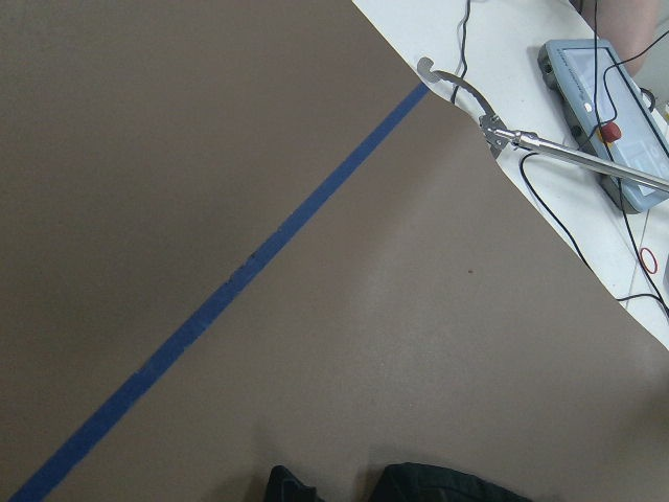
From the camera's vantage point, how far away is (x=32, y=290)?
0.216 metres

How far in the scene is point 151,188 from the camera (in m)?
0.259

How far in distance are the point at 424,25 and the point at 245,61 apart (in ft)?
1.313

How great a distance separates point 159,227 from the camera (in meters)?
0.254

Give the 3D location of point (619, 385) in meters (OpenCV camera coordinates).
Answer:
(0.240, 0.111, 0.410)

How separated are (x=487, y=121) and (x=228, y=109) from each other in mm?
395

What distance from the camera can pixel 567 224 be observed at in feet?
2.141

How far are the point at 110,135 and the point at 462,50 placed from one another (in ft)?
1.786

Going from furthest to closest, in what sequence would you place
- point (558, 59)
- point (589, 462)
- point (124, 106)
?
point (558, 59)
point (589, 462)
point (124, 106)

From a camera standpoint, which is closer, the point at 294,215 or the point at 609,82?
the point at 294,215

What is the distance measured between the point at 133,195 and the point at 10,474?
0.135m

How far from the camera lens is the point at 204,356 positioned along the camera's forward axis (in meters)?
0.244

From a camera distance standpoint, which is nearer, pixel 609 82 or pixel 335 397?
pixel 335 397

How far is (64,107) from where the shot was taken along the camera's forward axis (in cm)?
25.0

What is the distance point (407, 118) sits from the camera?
0.385 meters

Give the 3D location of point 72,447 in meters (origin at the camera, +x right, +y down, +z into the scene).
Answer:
(-0.110, 0.081, 0.203)

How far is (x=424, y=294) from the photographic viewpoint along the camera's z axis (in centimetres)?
33.2

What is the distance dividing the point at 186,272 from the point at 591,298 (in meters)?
0.353

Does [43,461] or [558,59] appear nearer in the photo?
[43,461]

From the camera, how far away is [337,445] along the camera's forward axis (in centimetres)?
26.4

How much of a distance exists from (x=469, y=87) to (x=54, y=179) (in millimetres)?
511

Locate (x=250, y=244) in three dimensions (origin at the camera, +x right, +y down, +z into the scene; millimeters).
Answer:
(-48, -6, 278)

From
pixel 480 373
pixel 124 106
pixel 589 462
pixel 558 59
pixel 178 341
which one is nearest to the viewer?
pixel 178 341
